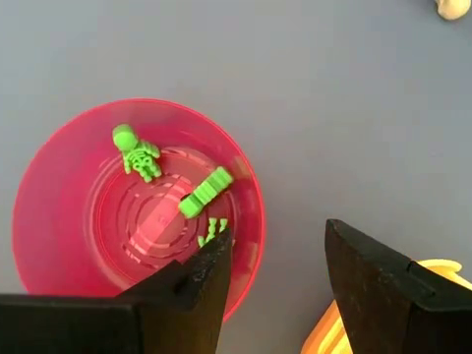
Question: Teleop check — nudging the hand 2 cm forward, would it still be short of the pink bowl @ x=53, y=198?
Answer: Yes

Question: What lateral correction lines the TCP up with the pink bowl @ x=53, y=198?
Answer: Left by 10.7 cm

